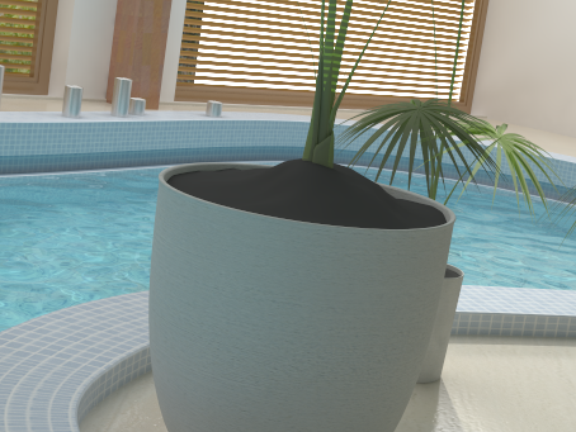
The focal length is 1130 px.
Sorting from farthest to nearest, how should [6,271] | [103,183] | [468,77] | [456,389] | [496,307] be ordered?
[468,77], [103,183], [6,271], [496,307], [456,389]

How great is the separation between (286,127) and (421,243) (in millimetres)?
6484

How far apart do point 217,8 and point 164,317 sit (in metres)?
7.89

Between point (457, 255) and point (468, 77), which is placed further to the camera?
point (468, 77)

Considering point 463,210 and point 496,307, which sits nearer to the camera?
point 496,307

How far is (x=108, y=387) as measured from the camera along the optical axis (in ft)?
9.53

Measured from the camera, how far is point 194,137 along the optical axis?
8000mm

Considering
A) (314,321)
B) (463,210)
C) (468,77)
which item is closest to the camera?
(314,321)

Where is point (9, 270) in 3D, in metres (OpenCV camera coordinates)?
(-1.18, 0.23, 4.84)

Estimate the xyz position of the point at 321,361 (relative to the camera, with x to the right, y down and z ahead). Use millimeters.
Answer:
(68, 288, 2252)

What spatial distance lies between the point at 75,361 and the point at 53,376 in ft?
0.41

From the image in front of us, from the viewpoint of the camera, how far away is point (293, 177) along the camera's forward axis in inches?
94.7

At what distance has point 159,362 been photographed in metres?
2.43

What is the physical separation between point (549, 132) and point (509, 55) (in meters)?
0.99

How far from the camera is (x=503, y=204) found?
8.30 metres

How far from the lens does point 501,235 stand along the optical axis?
23.4 feet

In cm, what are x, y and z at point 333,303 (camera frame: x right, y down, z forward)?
(9, 17, 222)

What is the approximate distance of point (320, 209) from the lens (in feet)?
7.56

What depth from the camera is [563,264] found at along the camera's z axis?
6.52 meters

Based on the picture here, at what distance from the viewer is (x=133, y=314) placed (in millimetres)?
3343

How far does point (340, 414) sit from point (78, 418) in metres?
0.70

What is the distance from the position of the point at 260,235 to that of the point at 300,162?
0.32m

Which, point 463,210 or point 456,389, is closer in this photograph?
point 456,389
